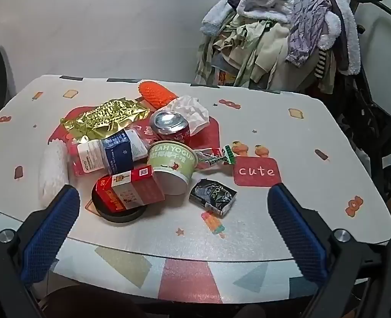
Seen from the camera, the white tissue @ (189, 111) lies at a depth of 488 mm.
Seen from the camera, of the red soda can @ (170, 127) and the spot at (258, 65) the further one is the spot at (258, 65).
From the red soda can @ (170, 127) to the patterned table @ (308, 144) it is 334 mm.
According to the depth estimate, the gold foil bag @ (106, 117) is 340 mm from the camera.
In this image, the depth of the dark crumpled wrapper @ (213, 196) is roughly 372 mm.
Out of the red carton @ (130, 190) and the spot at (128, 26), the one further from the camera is the spot at (128, 26).
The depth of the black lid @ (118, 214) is 332 mm.
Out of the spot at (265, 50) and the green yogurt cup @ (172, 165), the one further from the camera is the spot at (265, 50).
